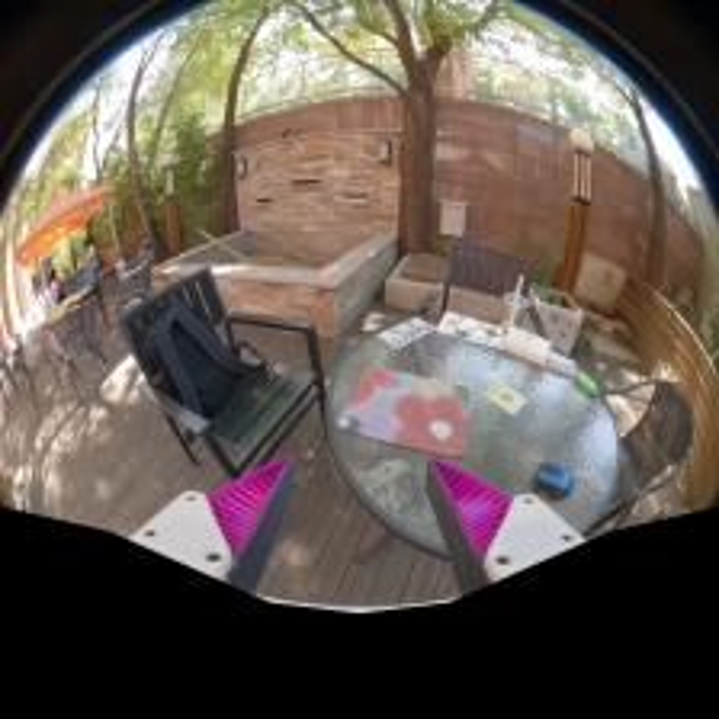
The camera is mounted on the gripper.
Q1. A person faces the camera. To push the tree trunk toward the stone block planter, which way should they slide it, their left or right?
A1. right

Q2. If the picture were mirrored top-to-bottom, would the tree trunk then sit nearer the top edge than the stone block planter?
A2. no

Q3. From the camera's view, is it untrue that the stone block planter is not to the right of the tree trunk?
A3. no

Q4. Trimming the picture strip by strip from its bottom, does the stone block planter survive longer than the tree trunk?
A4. no

